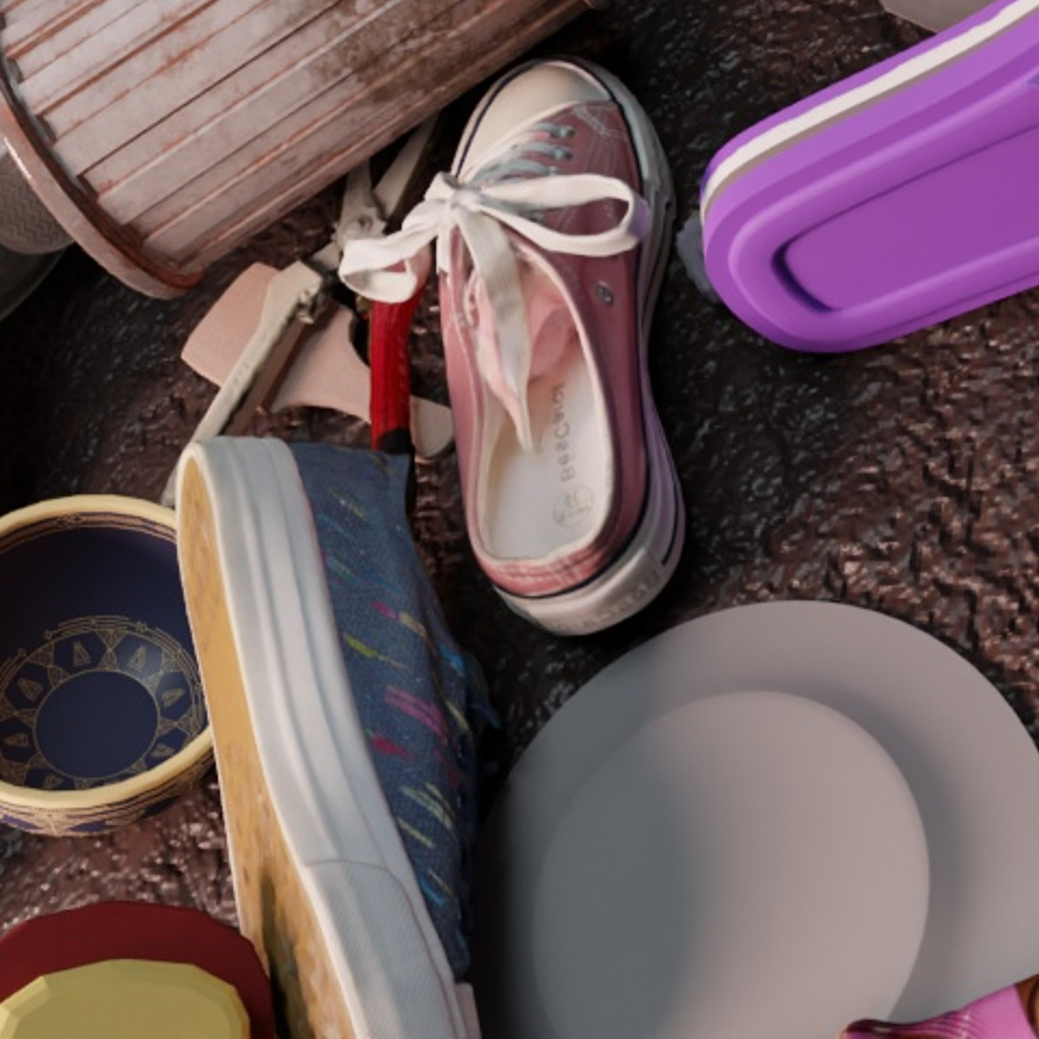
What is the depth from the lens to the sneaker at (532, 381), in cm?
64.0
